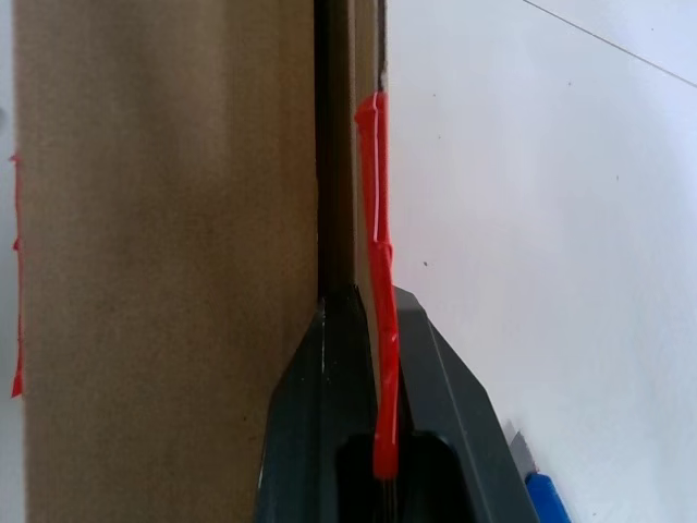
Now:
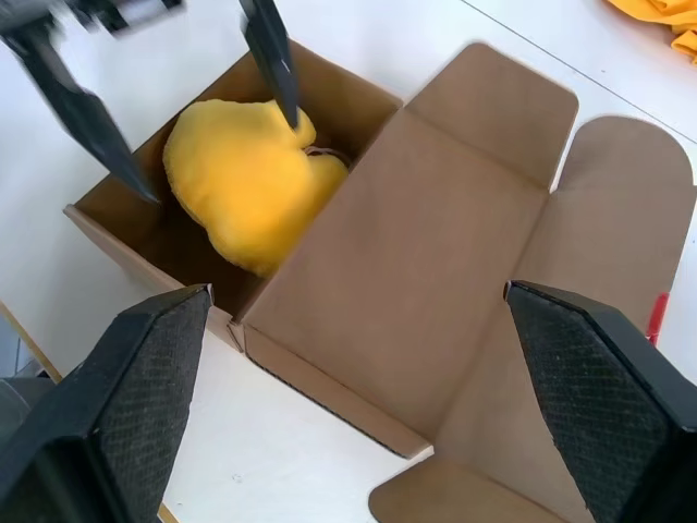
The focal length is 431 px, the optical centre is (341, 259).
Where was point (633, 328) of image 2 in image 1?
on the gripper
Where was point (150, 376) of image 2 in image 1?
on the gripper
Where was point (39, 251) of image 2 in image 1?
out of view
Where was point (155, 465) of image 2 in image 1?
on the gripper
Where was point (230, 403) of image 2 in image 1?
out of view
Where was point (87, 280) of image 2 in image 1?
out of view
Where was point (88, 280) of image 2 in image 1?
out of view
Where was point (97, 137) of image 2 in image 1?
out of view
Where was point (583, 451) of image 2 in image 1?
on the gripper
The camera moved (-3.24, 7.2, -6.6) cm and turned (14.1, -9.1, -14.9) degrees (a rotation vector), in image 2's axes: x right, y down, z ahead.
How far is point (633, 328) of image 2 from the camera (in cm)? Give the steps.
Same point in image 1: it moves with the camera, so can't triangulate
Depth ~ 7.1 cm
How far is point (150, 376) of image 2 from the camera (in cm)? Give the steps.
Same point in image 1: it moves with the camera, so can't triangulate
Depth ~ 6.9 cm
